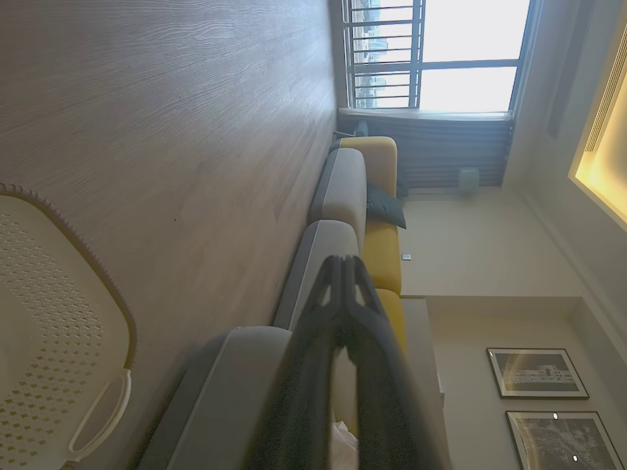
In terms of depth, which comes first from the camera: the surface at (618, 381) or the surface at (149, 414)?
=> The surface at (149, 414) is in front.
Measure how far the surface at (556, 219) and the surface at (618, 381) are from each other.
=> Best guess: 1.85m.
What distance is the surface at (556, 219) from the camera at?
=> The depth is 3.18m.
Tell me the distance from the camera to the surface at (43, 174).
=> I'd say 0.51m.
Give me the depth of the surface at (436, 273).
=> Around 2.76m.
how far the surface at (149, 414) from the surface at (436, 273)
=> It comes to 2.50m.
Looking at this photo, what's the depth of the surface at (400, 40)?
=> About 3.44m.
